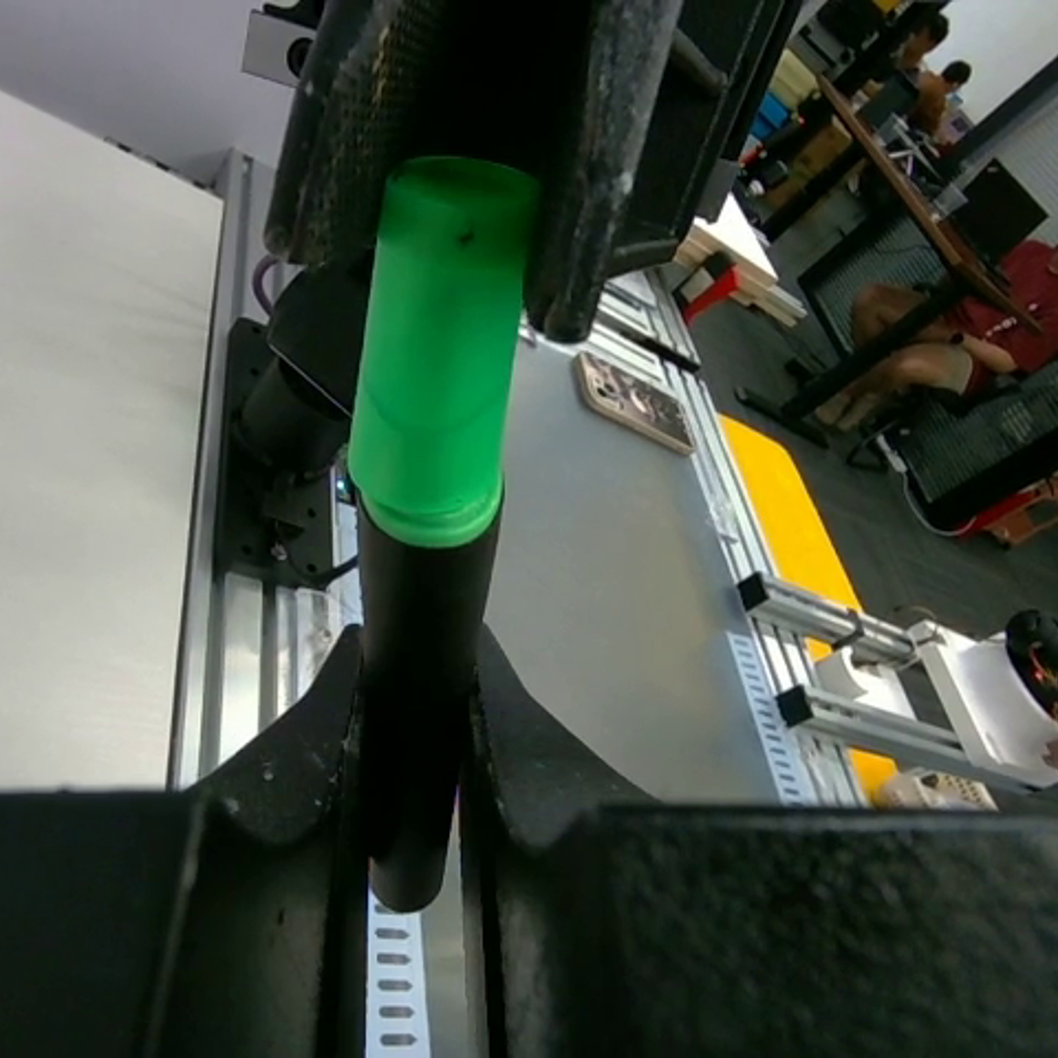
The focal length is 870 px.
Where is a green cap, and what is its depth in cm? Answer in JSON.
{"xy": [459, 214], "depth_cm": 6.9}
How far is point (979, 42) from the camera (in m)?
4.31
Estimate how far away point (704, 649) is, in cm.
70.3
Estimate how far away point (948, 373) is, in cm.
346.8
